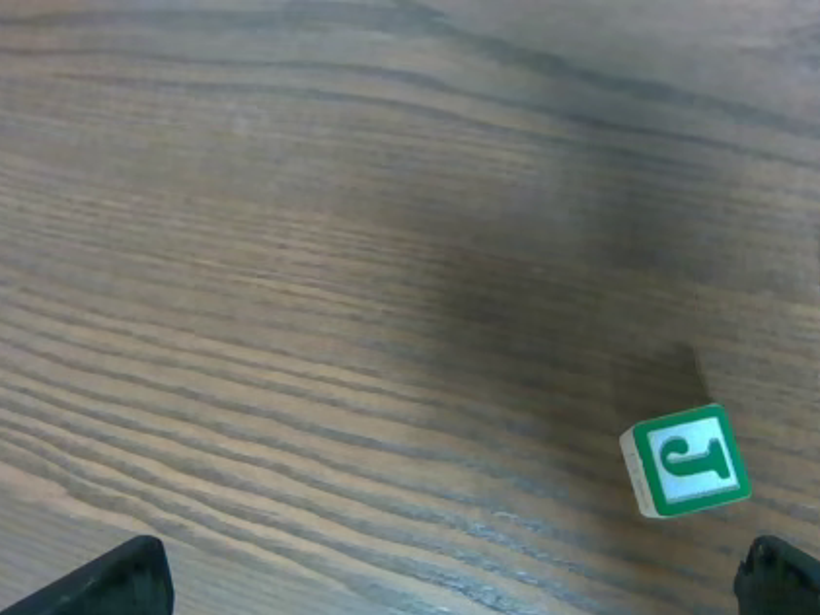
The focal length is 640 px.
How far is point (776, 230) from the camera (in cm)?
23.9
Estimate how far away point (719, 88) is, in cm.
25.6
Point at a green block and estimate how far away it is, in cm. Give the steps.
Position in the image: (680, 448)
Edges: (672, 416), (697, 510)
Apparent size = sqrt((697 - 672)**2 + (510 - 416)**2) = 97 px
Actual size ~ 2.9 cm
Distance = focal length * actual size / apparent size = 640 * 2.9 / 97 = 19.1 cm
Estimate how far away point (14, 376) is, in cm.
26.7
